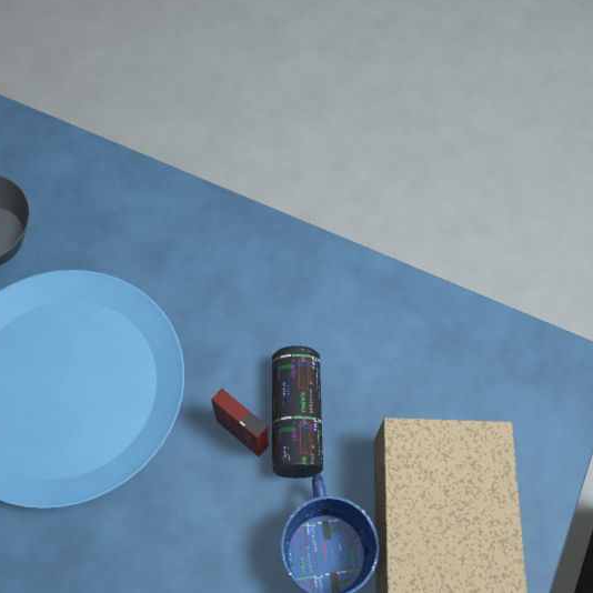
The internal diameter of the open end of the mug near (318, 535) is 88 millimetres.
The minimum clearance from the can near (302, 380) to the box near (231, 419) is 4 millimetres.
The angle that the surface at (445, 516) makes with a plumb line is 90°.
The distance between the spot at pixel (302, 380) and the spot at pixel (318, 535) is 161 millimetres.
